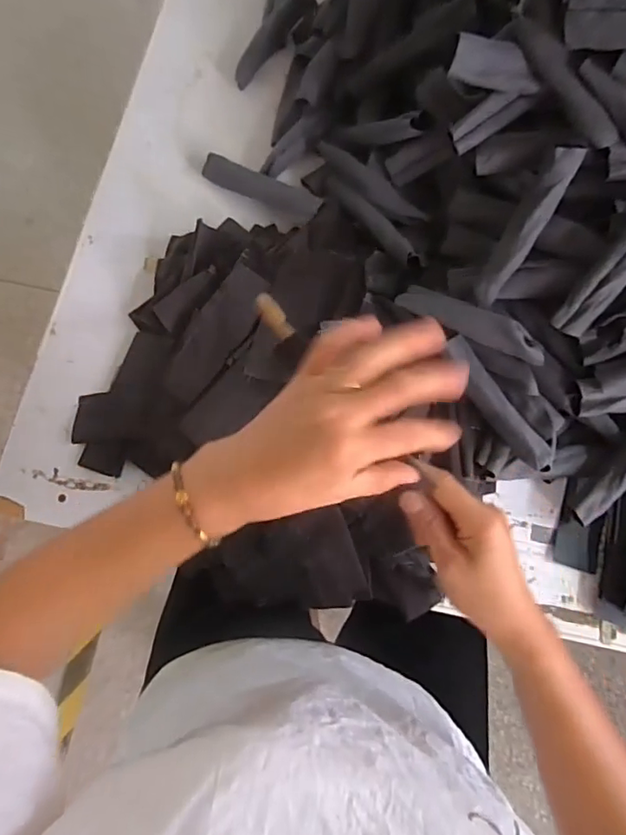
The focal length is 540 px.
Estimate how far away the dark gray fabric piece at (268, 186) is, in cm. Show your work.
Edge pixels: (202, 167), (318, 211)
Actual size ≈ 14.1 cm
Size in pixels = √((318 - 202)² + (211 - 167)²) = 124 px
Depth = focal length × actual size / size in pixels = 540 × 14.1 / 124 = 61.4 cm
